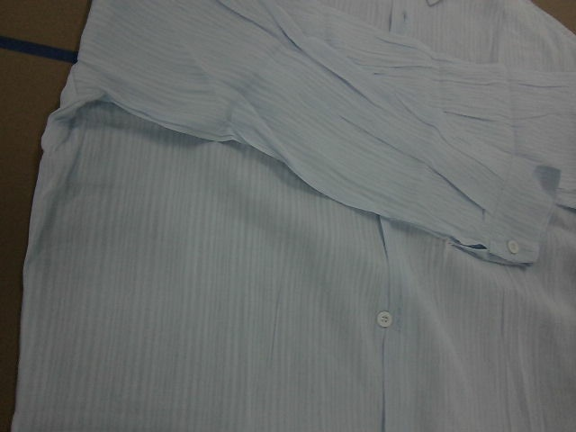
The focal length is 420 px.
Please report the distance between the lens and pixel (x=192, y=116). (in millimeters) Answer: Maybe 331mm.
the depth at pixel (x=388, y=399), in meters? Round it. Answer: 0.33m.
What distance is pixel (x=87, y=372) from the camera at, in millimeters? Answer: Approximately 277mm.
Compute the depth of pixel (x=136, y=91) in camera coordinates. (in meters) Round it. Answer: The camera is 0.32m from pixel (x=136, y=91).
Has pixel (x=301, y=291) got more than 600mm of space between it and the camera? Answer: no
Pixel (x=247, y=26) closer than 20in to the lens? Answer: yes
